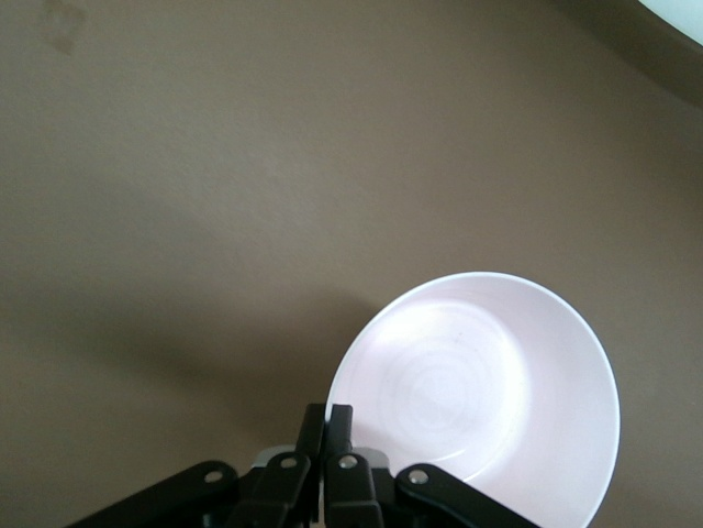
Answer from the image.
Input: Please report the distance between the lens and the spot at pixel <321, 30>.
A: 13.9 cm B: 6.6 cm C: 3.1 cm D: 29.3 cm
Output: D
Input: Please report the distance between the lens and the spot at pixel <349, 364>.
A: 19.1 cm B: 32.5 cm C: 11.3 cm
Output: A
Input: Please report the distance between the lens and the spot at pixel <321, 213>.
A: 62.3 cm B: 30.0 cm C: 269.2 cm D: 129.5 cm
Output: B
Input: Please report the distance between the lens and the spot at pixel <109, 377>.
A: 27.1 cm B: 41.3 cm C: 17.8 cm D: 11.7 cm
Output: A
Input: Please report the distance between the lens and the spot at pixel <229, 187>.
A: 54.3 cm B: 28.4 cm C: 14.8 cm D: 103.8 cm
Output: B
